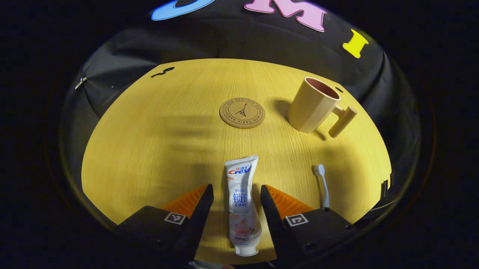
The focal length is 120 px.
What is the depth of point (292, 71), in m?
0.438
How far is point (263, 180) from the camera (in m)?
0.154
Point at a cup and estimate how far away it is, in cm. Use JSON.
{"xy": [316, 100], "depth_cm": 15.0}
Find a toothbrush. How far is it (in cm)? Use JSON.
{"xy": [320, 168], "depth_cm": 16.0}
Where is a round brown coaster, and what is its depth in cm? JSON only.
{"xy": [241, 112], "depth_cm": 22.6}
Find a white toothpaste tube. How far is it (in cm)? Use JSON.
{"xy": [245, 226], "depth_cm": 9.3}
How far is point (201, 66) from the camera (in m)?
0.374
